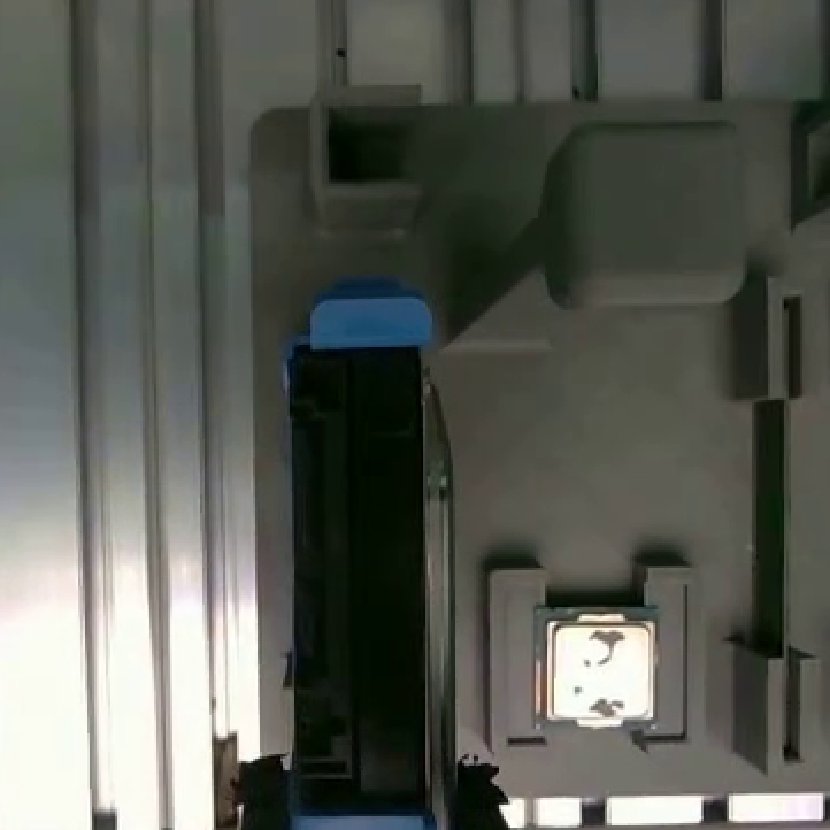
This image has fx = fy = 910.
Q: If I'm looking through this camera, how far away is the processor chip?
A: Around 27.3 cm.
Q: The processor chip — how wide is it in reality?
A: Around 3.3 cm.
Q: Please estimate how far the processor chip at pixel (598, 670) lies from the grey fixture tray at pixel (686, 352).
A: Around 10.2 cm.
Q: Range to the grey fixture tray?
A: Around 28.2 cm.
